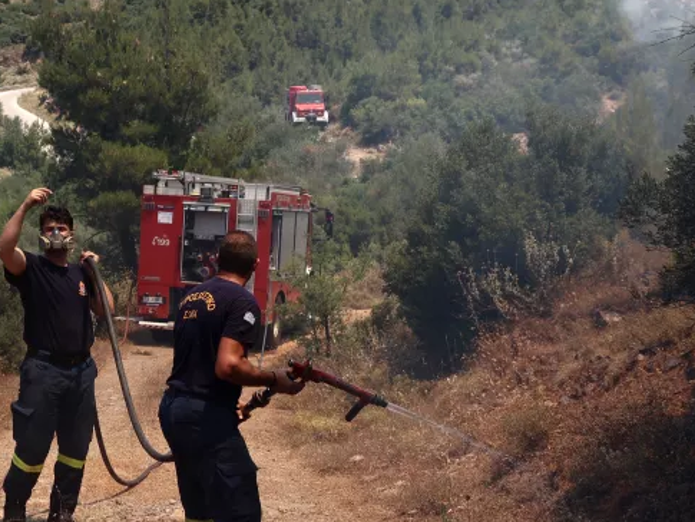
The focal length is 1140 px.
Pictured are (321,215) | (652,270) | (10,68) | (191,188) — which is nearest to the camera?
(652,270)

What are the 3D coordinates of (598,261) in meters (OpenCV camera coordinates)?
(3.45, 0.01, 15.81)

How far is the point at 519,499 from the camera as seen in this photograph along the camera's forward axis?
8662mm

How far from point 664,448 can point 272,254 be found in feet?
42.9

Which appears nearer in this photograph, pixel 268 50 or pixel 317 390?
pixel 317 390

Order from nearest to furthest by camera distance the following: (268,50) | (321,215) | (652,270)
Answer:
(652,270)
(321,215)
(268,50)

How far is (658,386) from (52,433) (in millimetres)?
5329

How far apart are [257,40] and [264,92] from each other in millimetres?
4753

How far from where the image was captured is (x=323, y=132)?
175 ft

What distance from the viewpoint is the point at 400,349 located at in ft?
58.0

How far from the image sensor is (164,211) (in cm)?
2012

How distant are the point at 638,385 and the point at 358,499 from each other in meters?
2.76

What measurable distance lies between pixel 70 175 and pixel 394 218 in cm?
997

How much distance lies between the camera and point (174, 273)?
65.9 ft

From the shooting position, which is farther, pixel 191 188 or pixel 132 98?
pixel 132 98

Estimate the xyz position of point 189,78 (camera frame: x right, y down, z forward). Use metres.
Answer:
(-3.56, -4.12, 25.79)

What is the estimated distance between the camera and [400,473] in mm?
10189

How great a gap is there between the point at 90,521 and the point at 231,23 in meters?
54.0

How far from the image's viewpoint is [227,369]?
509 cm

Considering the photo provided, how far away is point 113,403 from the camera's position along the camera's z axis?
15069 mm

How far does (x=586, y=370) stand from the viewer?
11.5m

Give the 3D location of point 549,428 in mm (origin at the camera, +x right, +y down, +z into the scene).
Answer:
(1734, 1434, 9771)

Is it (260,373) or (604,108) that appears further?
(604,108)
